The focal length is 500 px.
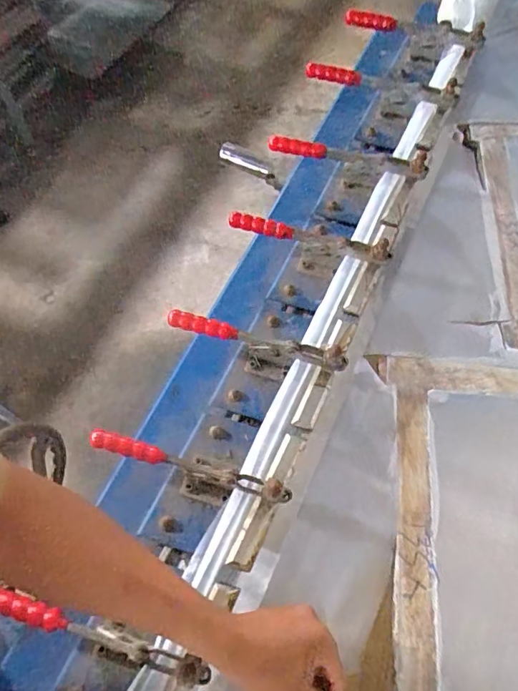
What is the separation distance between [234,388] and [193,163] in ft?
3.84

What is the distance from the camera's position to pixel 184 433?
582 mm

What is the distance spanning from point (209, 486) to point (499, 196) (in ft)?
1.96

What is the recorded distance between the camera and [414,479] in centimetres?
54.9

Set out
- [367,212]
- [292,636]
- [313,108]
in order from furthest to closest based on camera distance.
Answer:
[313,108], [367,212], [292,636]

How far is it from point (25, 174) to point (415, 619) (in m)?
1.69

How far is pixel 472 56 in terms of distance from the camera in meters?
0.87

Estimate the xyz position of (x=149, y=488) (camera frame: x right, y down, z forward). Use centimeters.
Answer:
(-12.1, 15.9, 55.4)

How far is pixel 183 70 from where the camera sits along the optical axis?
5.999 feet

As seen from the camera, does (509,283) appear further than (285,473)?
Yes

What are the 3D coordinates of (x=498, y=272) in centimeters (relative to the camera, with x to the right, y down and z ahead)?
(32.5, -10.0, 67.7)

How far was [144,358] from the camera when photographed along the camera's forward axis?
1.38 meters

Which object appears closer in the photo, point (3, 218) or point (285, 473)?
point (285, 473)

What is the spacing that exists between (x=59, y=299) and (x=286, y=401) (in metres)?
1.14

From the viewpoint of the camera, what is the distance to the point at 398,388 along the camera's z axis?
60.0 cm

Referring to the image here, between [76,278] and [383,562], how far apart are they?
124.5cm

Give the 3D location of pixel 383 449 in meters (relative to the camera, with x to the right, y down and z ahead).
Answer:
(0.141, 0.118, 0.563)

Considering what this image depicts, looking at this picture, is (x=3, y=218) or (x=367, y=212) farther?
(x=3, y=218)

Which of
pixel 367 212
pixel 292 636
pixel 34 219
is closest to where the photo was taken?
pixel 292 636

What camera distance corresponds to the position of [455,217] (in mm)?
736

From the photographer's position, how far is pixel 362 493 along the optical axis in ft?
1.78

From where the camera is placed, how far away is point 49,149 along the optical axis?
63.60 inches

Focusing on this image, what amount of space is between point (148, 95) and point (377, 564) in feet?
6.30
